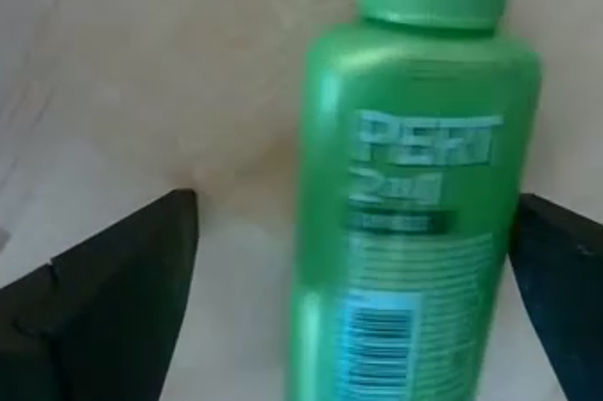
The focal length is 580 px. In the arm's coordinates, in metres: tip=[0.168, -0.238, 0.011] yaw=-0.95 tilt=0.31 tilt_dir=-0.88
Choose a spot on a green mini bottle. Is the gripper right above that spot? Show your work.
Green mini bottle: pixel (417, 188)
Going straight down, the gripper lands at: (349, 222)
Gap right in the picture: about 0.003 m
Gap up in the picture: about 0.015 m
Picture right, in the arm's axes = (cos(yaw), sin(yaw)) = (cos(-0.95), sin(-0.95)) = (0.582, -0.813)
Picture up, in the arm's axes = (-sin(yaw), cos(yaw)) = (0.813, 0.582)
Move = gap right * picture right + gap up * picture up = 0.003 * (0.582, -0.813) + 0.015 * (0.813, 0.582) = (0.014, 0.006) m
Goal = tip + move = (0.168, -0.238) + (0.014, 0.006) = (0.182, -0.232) m
Distance to move = sqrt(0.014^2 + 0.006^2) = 0.015 m
Lined up (within 0.02 m)? 0.015 < 0.02, so yes
